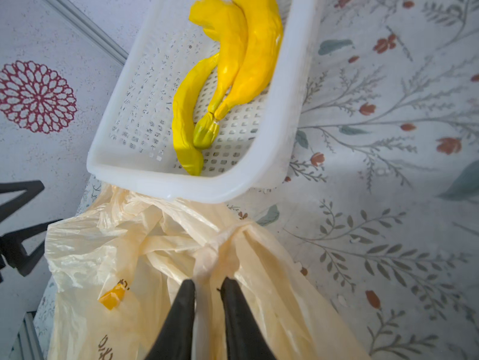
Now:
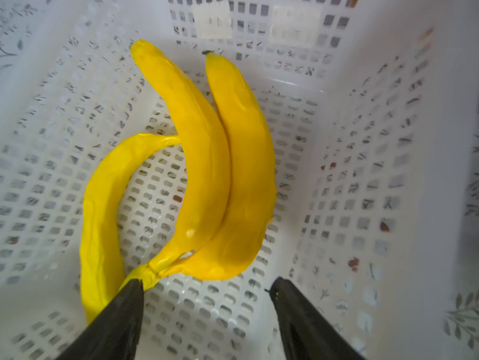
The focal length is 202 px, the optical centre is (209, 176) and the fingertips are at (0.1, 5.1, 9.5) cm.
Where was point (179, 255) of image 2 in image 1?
[224, 92]
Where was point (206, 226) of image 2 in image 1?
[233, 55]
